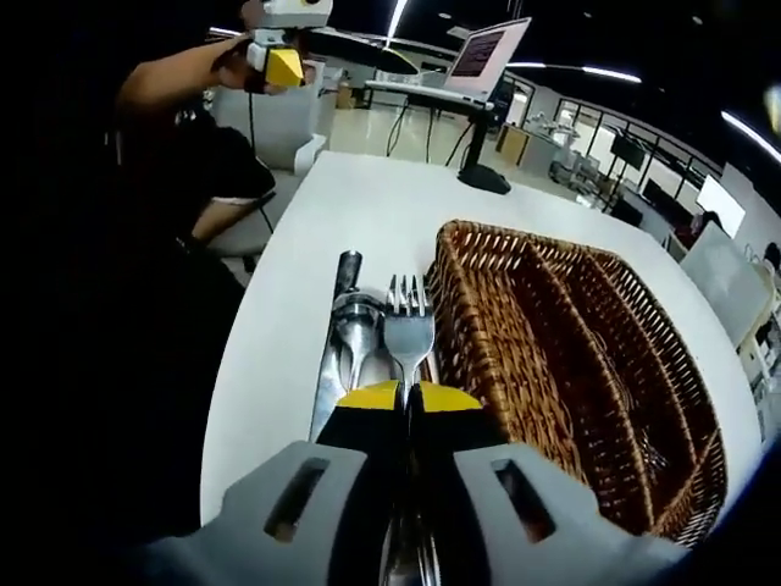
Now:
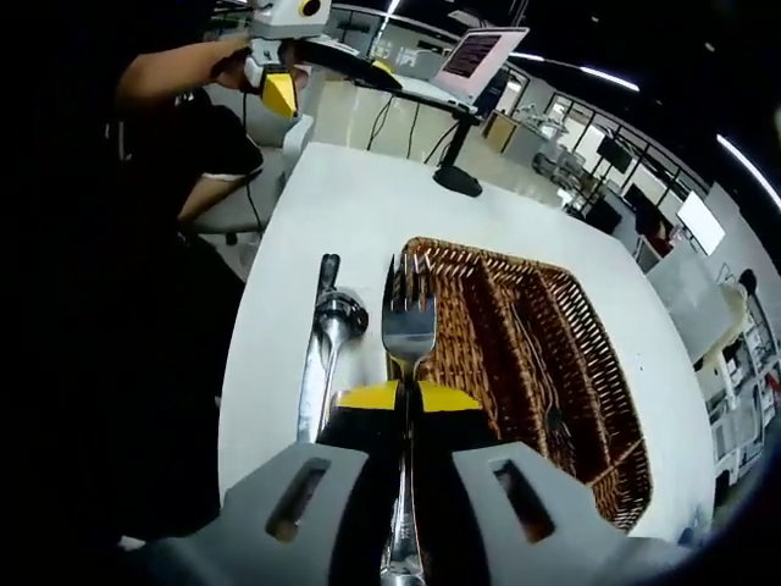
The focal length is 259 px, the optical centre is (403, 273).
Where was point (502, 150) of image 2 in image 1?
[517, 163]
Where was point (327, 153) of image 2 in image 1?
[342, 159]
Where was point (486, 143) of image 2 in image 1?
[501, 157]
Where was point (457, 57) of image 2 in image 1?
[463, 61]
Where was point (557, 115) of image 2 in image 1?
[566, 121]
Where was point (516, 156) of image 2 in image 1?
[533, 168]
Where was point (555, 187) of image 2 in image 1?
[574, 193]
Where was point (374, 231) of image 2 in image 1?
[400, 228]
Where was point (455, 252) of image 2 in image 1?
[499, 237]
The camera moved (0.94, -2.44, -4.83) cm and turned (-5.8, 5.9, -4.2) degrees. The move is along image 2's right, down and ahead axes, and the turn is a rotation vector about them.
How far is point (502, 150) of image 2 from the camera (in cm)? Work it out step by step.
Same point in image 1: (517, 163)
Lens distortion: too large to triangulate
Depth by eye ~ 416.0 cm
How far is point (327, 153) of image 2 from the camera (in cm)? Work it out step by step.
Same point in image 1: (342, 159)
Lens distortion: too large to triangulate
Depth by eye ~ 42.9 cm
